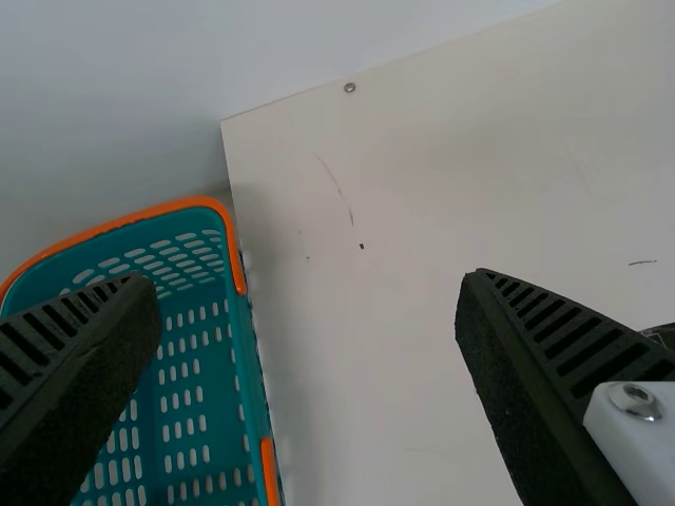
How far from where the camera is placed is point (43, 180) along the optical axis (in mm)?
532

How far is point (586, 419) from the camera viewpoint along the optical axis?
6.6 centimetres

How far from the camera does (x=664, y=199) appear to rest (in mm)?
378

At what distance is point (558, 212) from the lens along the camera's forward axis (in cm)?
39.4

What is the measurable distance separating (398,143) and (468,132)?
76mm

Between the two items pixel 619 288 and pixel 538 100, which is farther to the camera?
pixel 538 100

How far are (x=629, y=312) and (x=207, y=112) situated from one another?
489mm

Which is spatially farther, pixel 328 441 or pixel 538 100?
pixel 538 100

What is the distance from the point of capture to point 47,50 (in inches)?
15.27

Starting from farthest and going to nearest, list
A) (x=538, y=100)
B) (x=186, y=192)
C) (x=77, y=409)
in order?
1. (x=186, y=192)
2. (x=538, y=100)
3. (x=77, y=409)

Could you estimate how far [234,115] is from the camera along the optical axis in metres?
0.51

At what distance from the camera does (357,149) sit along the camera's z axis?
46.4 centimetres

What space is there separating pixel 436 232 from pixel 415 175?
69 millimetres

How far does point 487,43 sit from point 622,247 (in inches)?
10.84

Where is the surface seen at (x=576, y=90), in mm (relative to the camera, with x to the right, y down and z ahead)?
(255, -167, 435)

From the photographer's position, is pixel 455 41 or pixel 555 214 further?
pixel 455 41

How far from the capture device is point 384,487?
341 millimetres

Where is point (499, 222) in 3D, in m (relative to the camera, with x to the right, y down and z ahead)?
(0.158, -0.023, 0.402)

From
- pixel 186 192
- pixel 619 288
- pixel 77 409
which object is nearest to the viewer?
pixel 77 409

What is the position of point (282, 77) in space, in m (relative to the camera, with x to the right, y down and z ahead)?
(-0.065, -0.198, 0.480)

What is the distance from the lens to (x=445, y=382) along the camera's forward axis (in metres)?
0.36

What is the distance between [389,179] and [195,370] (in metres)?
0.36

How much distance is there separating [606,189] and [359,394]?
0.31m
